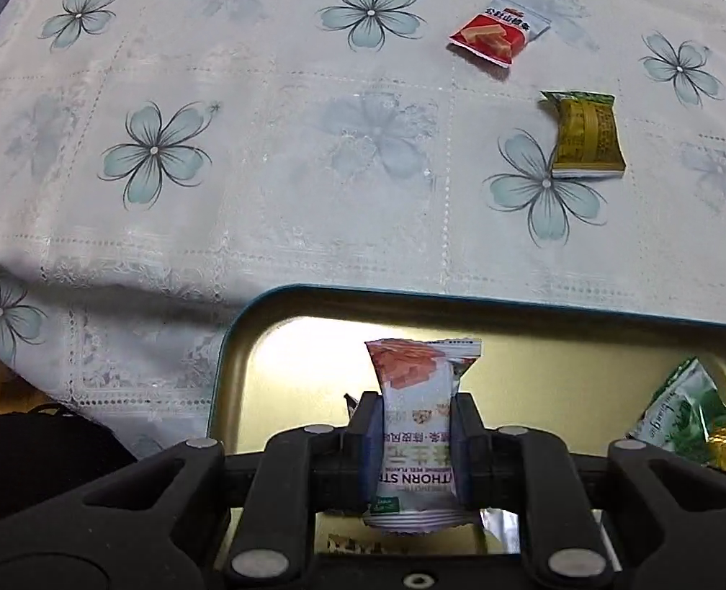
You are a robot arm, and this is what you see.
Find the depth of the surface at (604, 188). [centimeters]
Approximately 31.7 cm.
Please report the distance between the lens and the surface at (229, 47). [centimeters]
Estimated at 34.9 cm.
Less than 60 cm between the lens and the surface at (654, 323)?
yep
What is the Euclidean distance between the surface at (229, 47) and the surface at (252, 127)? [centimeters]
Looks like 7.7 cm.
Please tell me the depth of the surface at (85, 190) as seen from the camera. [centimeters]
Roughly 31.7 cm from the viewpoint.
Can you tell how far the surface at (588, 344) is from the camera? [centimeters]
It's roughly 28.2 cm from the lens.
